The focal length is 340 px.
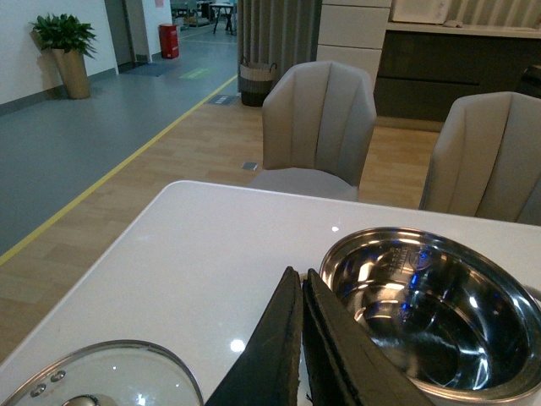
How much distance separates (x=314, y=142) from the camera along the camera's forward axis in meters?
1.567

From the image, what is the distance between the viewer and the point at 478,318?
16.09 inches

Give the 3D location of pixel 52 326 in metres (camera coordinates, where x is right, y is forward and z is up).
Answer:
(-0.317, 0.488, -0.172)

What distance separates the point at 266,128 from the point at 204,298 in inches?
42.07

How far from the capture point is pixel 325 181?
4.961ft

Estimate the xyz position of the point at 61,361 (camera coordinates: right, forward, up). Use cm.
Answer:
(-26.9, 43.1, -19.7)

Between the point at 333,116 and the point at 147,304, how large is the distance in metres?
1.186

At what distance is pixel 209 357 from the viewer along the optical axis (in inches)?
18.11

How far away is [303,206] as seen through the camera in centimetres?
78.9

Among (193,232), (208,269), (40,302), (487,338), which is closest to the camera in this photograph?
(487,338)

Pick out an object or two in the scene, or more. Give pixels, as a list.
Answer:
- glass lid [101,377]

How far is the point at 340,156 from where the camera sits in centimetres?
151.8

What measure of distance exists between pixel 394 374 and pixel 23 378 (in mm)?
522

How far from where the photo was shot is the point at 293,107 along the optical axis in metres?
1.491

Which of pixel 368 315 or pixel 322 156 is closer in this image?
pixel 368 315

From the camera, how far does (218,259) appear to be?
630mm

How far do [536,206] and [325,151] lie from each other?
81.1 centimetres
